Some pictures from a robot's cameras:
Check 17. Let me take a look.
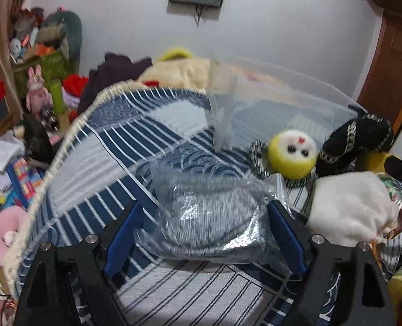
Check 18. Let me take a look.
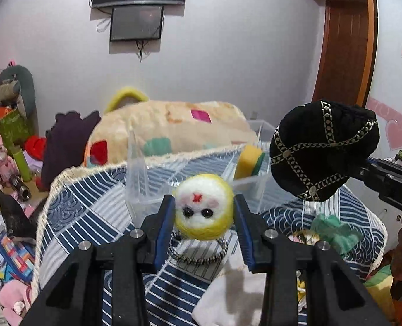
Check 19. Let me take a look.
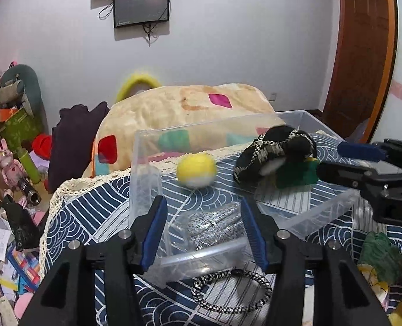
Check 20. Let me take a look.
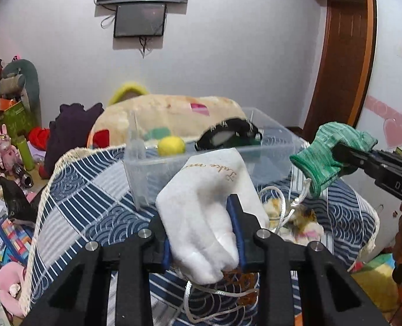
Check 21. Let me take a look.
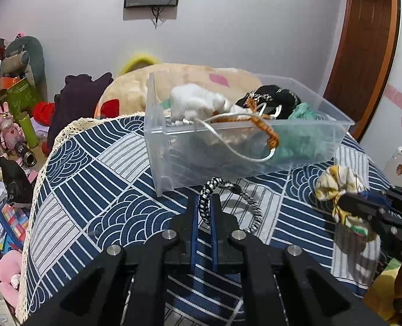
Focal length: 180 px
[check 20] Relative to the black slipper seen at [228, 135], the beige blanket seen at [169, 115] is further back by 409 mm.
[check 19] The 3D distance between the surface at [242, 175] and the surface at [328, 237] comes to 131 mm.
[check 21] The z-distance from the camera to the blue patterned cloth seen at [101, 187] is 174 mm.
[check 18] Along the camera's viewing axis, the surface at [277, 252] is 66 mm out.
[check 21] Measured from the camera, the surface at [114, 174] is 188 mm away.
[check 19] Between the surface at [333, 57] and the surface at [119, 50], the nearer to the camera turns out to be the surface at [119, 50].
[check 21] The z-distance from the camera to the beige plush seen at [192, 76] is 649 mm.
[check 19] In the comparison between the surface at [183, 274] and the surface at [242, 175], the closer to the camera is the surface at [183, 274].
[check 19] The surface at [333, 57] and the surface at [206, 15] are 1618 mm apart.
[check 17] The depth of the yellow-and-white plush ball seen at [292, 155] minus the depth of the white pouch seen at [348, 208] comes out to 66 mm.
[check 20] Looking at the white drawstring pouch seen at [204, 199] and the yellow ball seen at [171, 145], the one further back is the yellow ball.
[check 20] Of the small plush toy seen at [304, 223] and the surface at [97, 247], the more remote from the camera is the small plush toy seen at [304, 223].
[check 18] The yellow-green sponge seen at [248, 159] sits 238 mm from the camera.
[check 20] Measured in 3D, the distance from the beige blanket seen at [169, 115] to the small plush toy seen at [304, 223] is 622 mm.
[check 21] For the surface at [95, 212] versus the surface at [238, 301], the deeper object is the surface at [95, 212].
